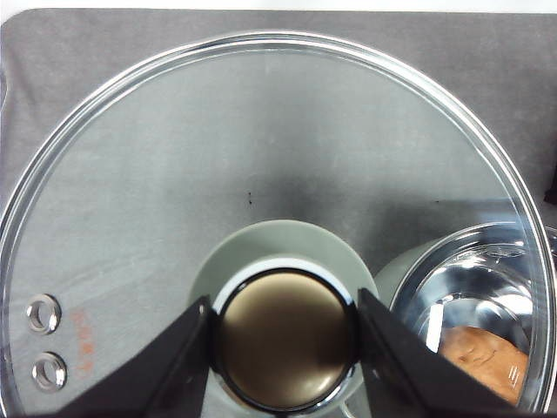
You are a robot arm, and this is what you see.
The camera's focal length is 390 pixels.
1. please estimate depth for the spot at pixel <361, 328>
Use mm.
It's about 112 mm away.
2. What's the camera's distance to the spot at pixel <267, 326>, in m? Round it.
Maybe 0.11 m.
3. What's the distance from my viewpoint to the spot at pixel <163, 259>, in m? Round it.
Estimated at 0.47 m.
